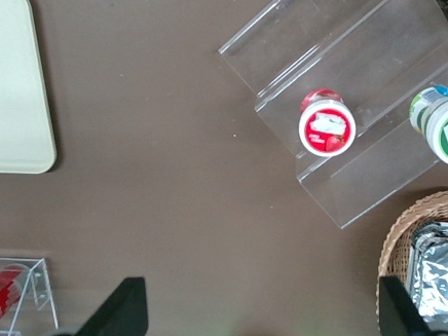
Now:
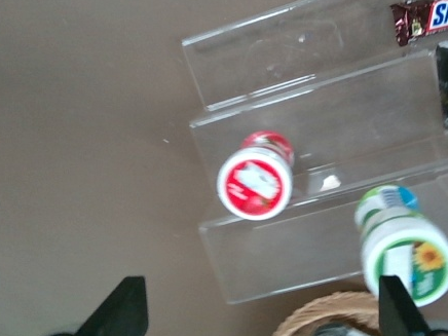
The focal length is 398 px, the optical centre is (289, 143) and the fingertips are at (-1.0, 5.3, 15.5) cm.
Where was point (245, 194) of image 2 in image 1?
[323, 138]
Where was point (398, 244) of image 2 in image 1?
out of view
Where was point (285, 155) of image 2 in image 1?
[338, 100]
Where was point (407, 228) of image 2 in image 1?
out of view
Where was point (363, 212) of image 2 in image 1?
[414, 116]
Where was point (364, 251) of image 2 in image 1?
[427, 138]
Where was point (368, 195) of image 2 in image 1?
[414, 103]
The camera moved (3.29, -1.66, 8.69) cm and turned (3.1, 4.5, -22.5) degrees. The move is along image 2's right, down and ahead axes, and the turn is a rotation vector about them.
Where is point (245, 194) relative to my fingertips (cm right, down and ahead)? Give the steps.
Match in image 1: (323, 138)
Lens distortion: small
Without the rotation = (323, 138) rotated by (-3.1, -4.5, 22.5) degrees = (288, 166)
Disparity in x = 288 - 245 = 43 px
Pixels from centre = 288 - 289 = -1 px
Depth = (focal length * move right - pixels from centre * move ahead) / disparity = (398 * 3.29 - (-1) * 8.69) / 43 = (1309.42 - (-8.69)) / 43 = 1318.11 / 43 = 30.7 cm
Right of the camera = (x - centre x) * depth / focal length = (245 - 289) * 30.7 / 398 = -3.4 cm
Down from the camera = (y - centre y) * depth / focal length = (194 - 143) * 30.7 / 398 = 3.9 cm
Offset = (right, down, depth) - fingertips = (-3.4, 3.9, 30.7) - (-1.0, 5.3, 15.5) = (-2.4, -1.4, 15.2) cm
Between the fingers? no
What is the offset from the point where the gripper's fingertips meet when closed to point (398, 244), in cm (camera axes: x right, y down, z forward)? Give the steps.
Match in image 1: out of view, so can't triangulate
Depth: about 23.7 cm
Right of the camera = (x - centre x) * depth / focal length = (398 - 289) * 23.7 / 398 = 6.5 cm
Down from the camera = (y - centre y) * depth / focal length = (244 - 143) * 23.7 / 398 = 6.0 cm
Offset = (right, down, depth) - fingertips = (6.5, 6.0, 23.7) - (-1.0, 5.3, 15.5) = (7.5, 0.7, 8.2) cm
Between the fingers? no
